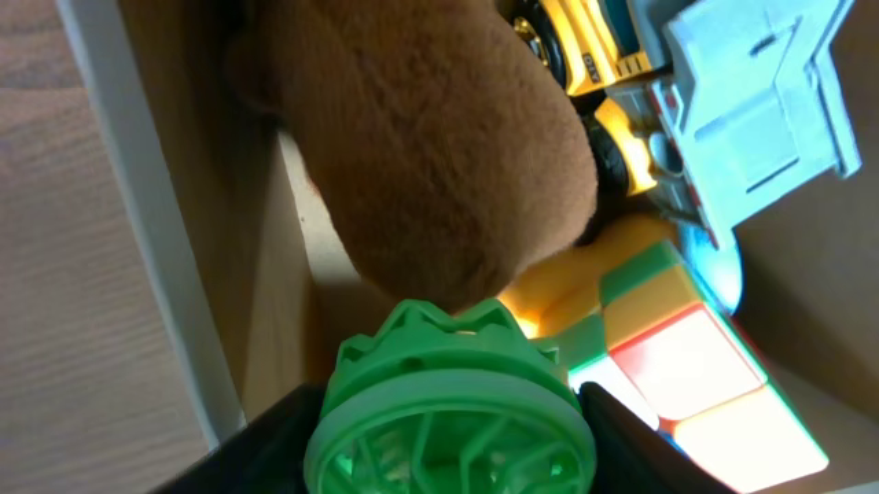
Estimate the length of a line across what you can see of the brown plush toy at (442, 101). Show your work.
Actual span ≈ 5.5 cm
Endpoints: (316, 186), (525, 46)
Span in pixels = √((525 - 316)² + (186 - 46)²) = 252 px
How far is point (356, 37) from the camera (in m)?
0.088
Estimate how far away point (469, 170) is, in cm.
9.4
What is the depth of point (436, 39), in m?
0.088
